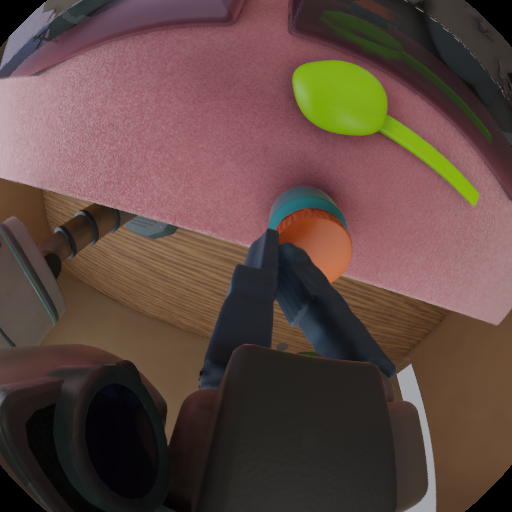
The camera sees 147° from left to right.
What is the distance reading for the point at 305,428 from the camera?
0.02 m

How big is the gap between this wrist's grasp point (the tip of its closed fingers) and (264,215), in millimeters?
106

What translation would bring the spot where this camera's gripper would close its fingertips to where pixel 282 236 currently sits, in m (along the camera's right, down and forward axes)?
(0.008, -0.011, 0.007)

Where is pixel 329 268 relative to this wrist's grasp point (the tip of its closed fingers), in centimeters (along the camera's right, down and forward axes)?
(5.1, 1.6, 1.8)

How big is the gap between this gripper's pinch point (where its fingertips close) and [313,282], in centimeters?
5.4

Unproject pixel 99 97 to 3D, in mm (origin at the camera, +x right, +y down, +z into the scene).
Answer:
(-235, -238, 163)

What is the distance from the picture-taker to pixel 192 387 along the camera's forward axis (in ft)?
4.23

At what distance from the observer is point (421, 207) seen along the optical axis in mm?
204

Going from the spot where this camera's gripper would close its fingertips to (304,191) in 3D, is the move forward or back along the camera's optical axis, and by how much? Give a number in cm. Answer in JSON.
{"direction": "forward", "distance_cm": 4.0}

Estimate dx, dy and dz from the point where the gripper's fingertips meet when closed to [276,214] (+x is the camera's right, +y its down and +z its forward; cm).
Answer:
(0.6, -3.4, 3.5)

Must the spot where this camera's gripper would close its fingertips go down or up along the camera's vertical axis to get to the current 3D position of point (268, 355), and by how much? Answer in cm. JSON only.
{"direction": "down", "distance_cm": 2.1}

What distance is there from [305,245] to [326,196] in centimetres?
7.0

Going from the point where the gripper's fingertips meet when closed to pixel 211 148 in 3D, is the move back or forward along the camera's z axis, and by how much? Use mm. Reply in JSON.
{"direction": "forward", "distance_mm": 57}

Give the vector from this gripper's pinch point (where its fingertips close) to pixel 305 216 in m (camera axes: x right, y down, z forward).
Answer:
(0.025, -0.026, -0.001)

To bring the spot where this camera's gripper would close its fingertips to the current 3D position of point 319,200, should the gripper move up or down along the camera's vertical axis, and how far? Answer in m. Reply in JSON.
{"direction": "up", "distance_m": 0.046}

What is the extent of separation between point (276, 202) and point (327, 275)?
0.10 meters

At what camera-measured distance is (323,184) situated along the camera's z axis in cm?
21.5

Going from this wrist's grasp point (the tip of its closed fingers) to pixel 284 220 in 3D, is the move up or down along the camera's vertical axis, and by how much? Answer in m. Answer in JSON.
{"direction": "up", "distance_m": 0.026}

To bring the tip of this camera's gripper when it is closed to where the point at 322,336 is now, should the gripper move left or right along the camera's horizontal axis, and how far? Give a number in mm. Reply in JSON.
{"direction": "right", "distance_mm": 21}

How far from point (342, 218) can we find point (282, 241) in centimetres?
6.8
